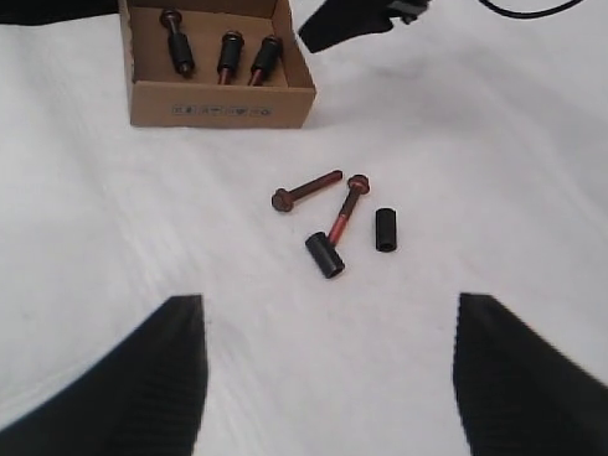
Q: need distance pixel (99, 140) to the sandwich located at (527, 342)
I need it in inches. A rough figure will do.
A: No sandwich in this image
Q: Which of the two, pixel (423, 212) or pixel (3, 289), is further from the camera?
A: Pixel (423, 212)
